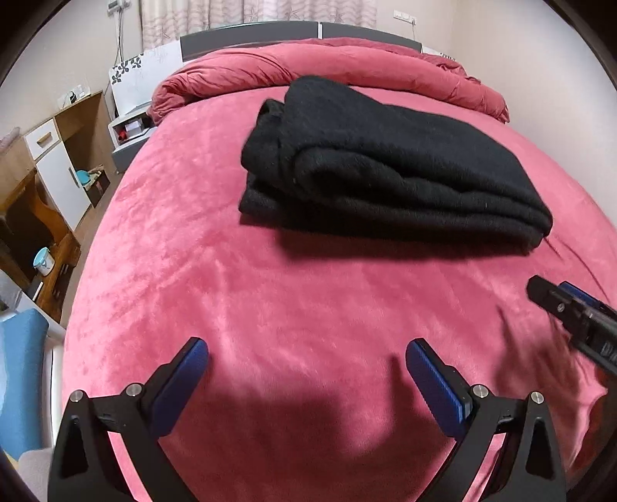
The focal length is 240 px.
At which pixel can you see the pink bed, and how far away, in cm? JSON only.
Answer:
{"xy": [270, 294], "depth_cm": 15.3}

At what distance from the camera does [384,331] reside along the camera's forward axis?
0.14 meters

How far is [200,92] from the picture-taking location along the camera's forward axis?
0.55m

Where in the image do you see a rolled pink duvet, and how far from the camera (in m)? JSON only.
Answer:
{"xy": [332, 66], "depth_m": 0.547}

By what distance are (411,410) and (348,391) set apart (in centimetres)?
3.9

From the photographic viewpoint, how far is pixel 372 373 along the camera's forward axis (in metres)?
0.12

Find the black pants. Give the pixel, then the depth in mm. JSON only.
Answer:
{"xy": [378, 162], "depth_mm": 108}

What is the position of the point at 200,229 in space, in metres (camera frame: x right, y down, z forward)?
(-0.091, -0.033, 0.189)

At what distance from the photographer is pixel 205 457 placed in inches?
3.54

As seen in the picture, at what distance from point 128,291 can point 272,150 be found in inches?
6.18

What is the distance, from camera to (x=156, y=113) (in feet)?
1.79

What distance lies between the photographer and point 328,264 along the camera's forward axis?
16.5 centimetres

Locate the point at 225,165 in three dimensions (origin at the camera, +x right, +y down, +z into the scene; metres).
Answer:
(-0.095, -0.122, 0.251)

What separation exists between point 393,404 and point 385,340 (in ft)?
0.13

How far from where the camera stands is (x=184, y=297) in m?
0.15

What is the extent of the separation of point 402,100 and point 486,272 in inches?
24.38

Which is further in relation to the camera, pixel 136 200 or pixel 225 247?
pixel 136 200

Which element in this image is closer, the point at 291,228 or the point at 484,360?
the point at 484,360

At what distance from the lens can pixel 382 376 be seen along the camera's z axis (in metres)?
0.12

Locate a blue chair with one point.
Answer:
(19, 371)

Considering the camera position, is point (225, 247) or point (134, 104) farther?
point (134, 104)
